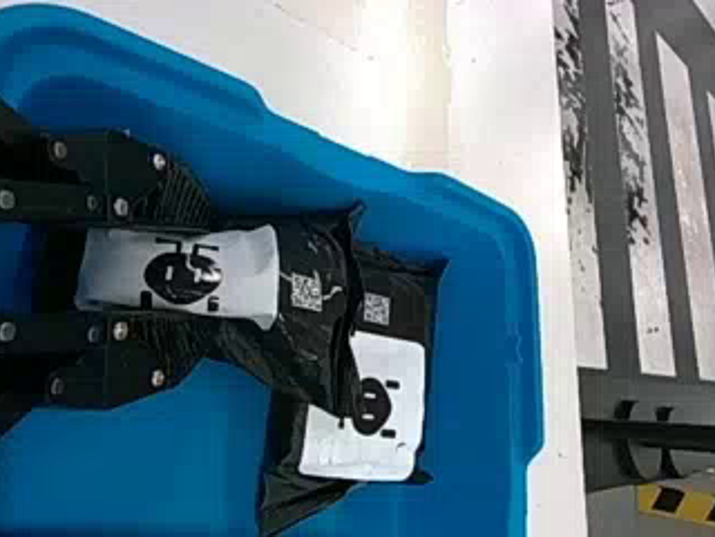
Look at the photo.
Question: The spot at pixel (128, 509): more than 300 mm from the lens or not? Write 1 for yes and 0 for no.
Answer: 0

Question: Please report the distance between the lens and the black packet @ (307, 325). Give it in mm.
Answer: Approximately 177 mm.

Question: distance from the spot at pixel (128, 509) to the black packet @ (307, 325)? Give it in mm.
Answer: Approximately 91 mm.

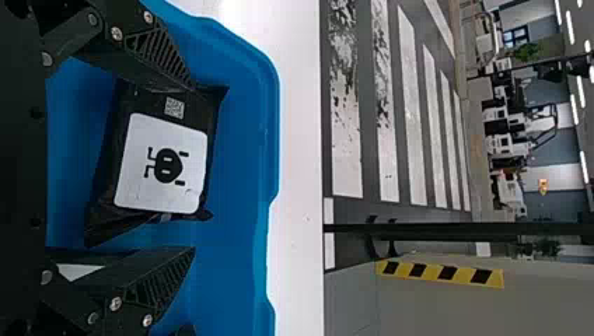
Question: The pictogram label @ (139, 192): more than 150 mm from the lens or not? Write 1 for yes and 0 for no.
Answer: 1

Question: Please report the distance between the lens and the spot at pixel (297, 52). Give it in mm.
Answer: Approximately 422 mm.

Question: distance from the spot at pixel (394, 205) to the pictogram label @ (139, 192)? Give it in mm.
Answer: Approximately 2623 mm.

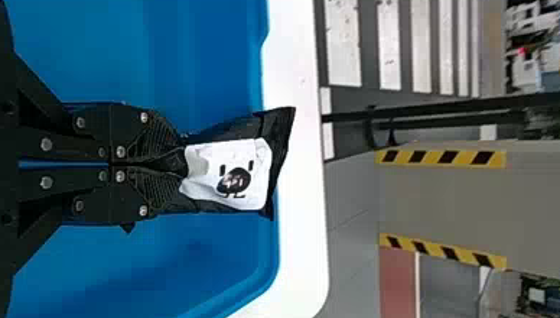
Question: The spot at pixel (68, 12): more than 400 mm from the lens or not? Write 1 for yes and 0 for no.
Answer: 0

Question: Please report the distance between the lens and the spot at pixel (156, 276). Give it in mm.
Answer: Approximately 239 mm.

Question: distance from the spot at pixel (68, 12) to the spot at pixel (165, 227)? Give it in mm.
Answer: Approximately 167 mm.

